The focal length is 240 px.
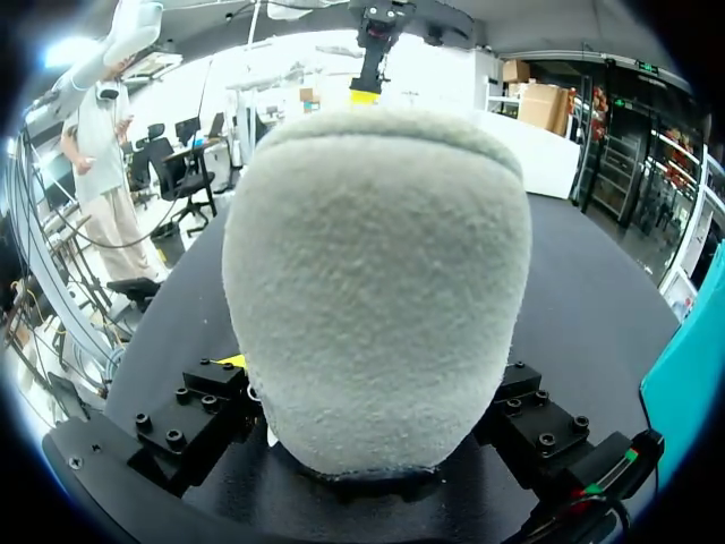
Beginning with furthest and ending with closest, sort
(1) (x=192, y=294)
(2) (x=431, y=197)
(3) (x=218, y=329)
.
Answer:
1. (1) (x=192, y=294)
2. (3) (x=218, y=329)
3. (2) (x=431, y=197)

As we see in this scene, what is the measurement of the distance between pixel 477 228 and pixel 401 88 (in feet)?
15.06

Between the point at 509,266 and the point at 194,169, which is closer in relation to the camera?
the point at 509,266

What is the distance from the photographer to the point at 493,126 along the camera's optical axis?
31.4 cm

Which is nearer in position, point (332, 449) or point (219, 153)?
point (332, 449)

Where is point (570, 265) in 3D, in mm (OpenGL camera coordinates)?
(241, 2, -203)

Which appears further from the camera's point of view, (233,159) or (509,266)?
(233,159)

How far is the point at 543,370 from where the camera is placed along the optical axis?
113mm

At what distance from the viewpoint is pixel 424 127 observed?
0.04 meters

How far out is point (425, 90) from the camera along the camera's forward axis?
11.111 feet

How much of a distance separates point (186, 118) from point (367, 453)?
5.18 metres

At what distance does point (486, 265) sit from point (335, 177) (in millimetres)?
32

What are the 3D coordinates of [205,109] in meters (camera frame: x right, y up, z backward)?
(-2.838, 2.828, -2.880)

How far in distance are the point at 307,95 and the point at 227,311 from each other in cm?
412.1

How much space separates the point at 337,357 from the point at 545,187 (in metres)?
0.56

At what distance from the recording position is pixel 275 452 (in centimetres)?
8.2

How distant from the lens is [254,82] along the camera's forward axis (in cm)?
122.9

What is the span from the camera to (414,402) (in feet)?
0.16

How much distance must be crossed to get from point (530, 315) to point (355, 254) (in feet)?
0.57

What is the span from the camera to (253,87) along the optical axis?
130.1cm

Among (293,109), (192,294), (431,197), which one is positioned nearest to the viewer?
(431,197)

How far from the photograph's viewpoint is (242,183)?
0.04 metres

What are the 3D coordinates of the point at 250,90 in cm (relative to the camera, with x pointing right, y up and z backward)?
(-89.0, 139.3, -134.5)
